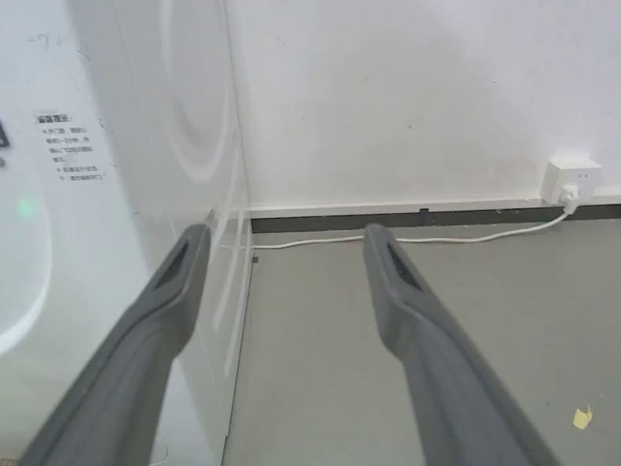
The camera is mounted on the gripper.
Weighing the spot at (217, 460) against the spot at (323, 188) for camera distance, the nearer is the spot at (217, 460).
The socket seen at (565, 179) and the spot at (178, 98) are 0.83 m apart.
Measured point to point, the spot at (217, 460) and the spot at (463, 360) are 0.52 m apart.
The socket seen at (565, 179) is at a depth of 0.85 m.
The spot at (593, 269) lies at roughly 0.81 m from the camera.
